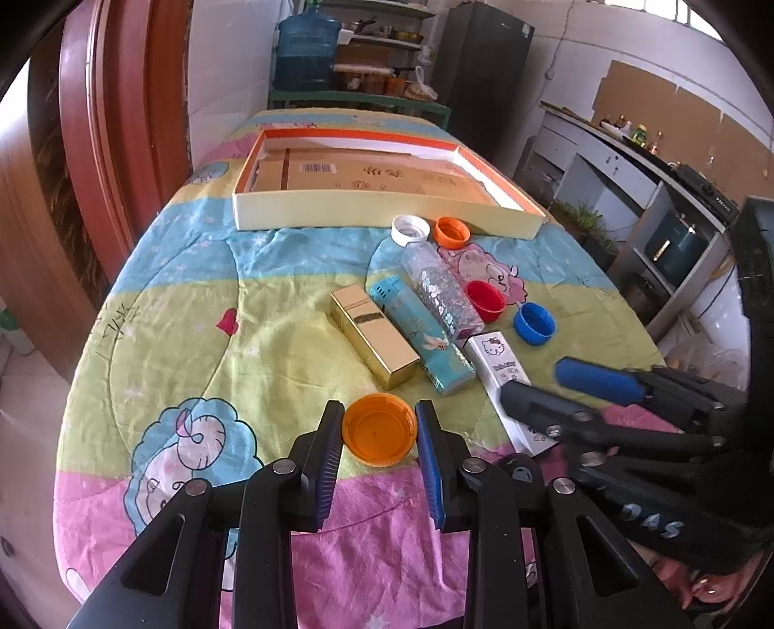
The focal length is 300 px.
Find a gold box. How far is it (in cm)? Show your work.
Position in the image: (374, 335)
Endpoints: (353, 347), (389, 320)
Apparent size = √((389 - 353)² + (347 - 320)²) = 45 px
Actual size ≈ 2.4 cm
Depth = focal length · actual size / apparent size = 300 · 2.4 / 45 = 16.0 cm
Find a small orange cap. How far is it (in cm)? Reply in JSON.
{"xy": [452, 231], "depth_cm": 25.3}
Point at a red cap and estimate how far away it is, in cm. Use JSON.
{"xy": [484, 300], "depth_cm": 20.4}
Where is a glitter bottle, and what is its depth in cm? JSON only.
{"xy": [441, 296], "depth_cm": 17.7}
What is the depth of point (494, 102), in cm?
176.1
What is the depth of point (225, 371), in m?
0.138
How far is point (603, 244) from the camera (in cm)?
107.3
